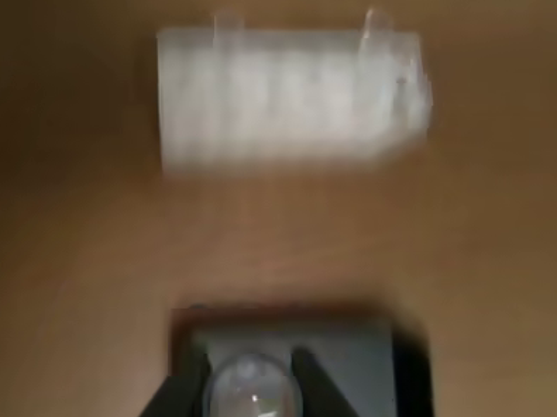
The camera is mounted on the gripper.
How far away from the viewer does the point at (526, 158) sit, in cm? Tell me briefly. The distance between the lens and the point at (526, 158) is 44.4 cm.
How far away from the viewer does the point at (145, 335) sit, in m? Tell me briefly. The estimated depth of the point at (145, 335) from the camera is 0.338 m.
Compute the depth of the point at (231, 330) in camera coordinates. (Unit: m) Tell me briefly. The depth of the point at (231, 330) is 0.353 m.
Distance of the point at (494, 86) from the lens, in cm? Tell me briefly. The point at (494, 86) lies at roughly 45.0 cm from the camera.
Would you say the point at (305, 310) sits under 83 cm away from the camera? Yep
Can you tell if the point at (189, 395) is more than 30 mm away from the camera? Yep
